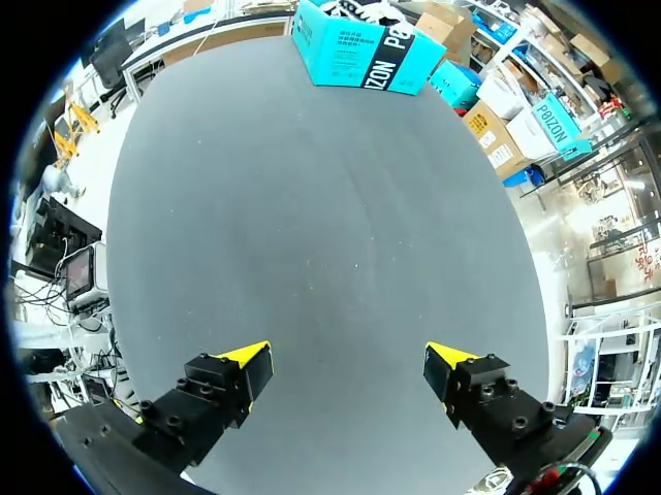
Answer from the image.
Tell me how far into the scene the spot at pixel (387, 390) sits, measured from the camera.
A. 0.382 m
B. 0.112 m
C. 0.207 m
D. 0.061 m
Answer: C.
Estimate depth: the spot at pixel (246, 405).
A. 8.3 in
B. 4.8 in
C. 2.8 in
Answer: C.
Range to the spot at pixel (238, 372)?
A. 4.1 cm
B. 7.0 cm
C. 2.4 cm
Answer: B.
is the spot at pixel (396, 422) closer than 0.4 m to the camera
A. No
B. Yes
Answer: B.
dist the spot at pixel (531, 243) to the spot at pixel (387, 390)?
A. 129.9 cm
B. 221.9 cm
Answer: B.
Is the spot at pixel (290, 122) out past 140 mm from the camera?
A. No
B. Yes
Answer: B.
